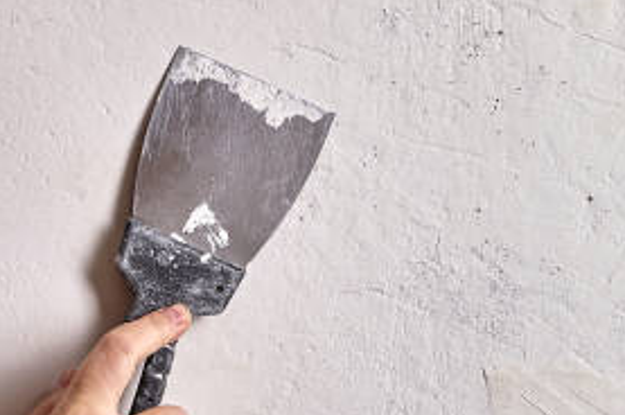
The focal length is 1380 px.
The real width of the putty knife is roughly 75 mm.
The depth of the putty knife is 679 mm.
